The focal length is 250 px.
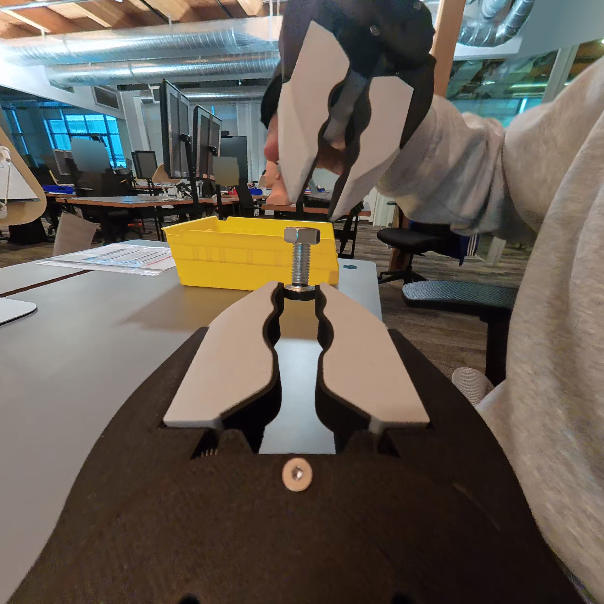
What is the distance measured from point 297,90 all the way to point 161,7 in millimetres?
6014

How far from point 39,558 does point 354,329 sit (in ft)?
0.288

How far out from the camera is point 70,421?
7.89 inches

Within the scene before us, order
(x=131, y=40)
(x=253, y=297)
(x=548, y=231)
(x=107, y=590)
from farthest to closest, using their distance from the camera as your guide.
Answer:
(x=131, y=40), (x=548, y=231), (x=253, y=297), (x=107, y=590)

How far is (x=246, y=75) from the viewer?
4.623 metres

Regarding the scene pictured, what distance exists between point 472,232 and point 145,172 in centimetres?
388.6

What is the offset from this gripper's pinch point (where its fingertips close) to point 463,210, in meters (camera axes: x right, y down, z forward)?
(0.186, -0.095, 0.146)

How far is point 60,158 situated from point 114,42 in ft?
8.341

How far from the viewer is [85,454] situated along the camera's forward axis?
0.579 feet

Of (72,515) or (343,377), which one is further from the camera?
(343,377)

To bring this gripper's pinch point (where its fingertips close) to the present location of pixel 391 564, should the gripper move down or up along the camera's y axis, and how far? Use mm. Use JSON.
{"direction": "down", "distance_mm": 50}

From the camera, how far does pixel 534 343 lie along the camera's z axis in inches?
7.48

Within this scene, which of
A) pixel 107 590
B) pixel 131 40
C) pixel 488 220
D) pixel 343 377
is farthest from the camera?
pixel 131 40

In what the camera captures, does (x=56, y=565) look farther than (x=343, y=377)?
No

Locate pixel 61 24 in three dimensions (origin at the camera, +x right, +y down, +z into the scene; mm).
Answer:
(-4256, -4924, 4490)

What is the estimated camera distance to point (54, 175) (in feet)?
12.895

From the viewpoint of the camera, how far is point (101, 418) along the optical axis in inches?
8.04

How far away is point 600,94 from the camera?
199mm

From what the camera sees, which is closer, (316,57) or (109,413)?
(316,57)

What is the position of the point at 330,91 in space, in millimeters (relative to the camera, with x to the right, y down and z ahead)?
(14, -109, 131)

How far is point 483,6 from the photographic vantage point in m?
2.553

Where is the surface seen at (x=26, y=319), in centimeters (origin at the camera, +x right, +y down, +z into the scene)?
(-36.8, 2.3, 33.9)

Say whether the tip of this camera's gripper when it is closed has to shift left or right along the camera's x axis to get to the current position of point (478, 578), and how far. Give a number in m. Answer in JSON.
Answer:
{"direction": "right", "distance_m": 0.028}

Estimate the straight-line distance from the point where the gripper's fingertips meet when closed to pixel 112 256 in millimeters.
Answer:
672

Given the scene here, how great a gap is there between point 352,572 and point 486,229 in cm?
36.9

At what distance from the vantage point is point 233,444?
0.191ft
